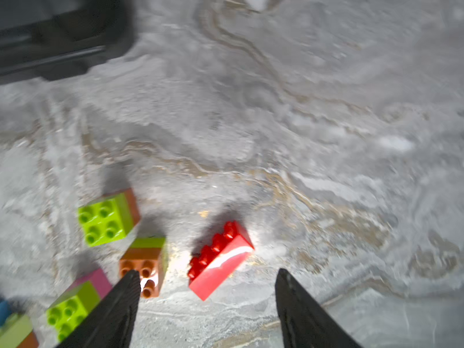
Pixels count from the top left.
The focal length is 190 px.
**Along the approach axis, how far is the red brick near (220,259) ahead of the jaws? Round it.**
5cm

**Determine the left-right offset of the red brick near (220,259) from the fingertips. Round it.**
right 1cm

